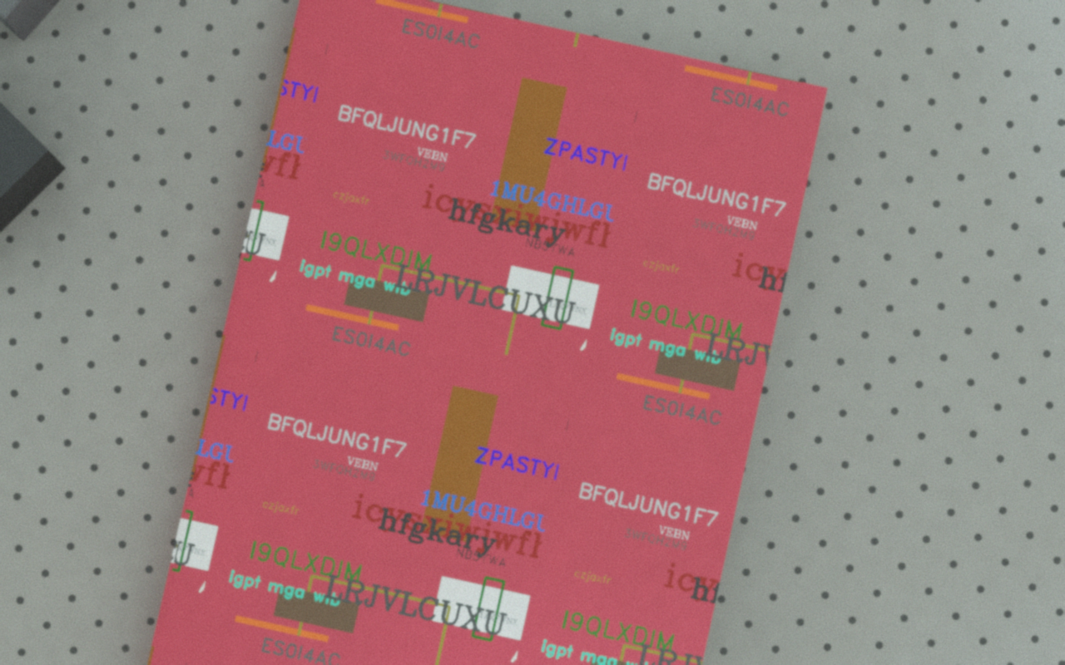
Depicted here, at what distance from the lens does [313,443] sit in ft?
3.887

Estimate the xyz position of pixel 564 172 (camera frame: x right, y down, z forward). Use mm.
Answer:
(10, -49, 1192)

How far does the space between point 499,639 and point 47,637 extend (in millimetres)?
141

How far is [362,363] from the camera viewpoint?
3.894 feet

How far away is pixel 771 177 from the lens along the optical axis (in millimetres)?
1192

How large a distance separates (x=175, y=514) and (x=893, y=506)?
223 millimetres

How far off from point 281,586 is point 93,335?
0.332ft

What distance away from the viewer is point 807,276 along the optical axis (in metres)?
1.211

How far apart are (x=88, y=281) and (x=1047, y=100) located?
0.305 metres

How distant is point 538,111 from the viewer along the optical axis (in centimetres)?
119.3

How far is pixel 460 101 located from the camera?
1193 mm

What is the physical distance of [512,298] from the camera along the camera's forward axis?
1.188 m

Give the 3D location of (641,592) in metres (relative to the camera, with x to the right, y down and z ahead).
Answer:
(0.033, 0.079, 1.181)

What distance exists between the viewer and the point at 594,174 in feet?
3.909

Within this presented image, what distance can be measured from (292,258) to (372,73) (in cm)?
6.2

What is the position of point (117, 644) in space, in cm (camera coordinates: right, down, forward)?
(-12.8, 9.7, 120.2)

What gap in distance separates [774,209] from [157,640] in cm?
22.9

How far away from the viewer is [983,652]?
1202 millimetres
